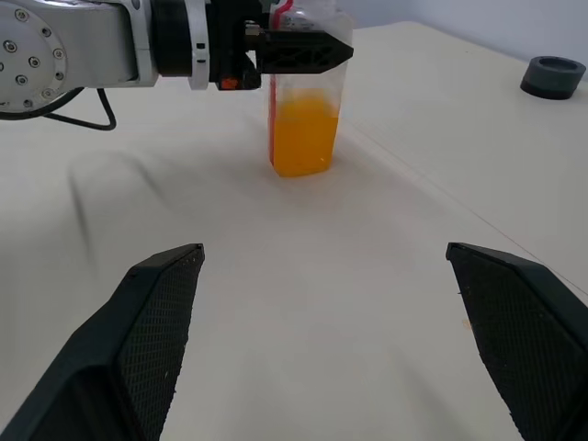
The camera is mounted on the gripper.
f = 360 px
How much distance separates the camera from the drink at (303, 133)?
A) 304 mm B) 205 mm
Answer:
A
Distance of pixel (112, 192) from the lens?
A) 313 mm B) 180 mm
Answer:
A
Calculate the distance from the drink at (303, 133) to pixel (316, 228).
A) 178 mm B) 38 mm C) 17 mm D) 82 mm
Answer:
D
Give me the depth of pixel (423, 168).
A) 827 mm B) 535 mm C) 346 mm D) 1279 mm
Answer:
C
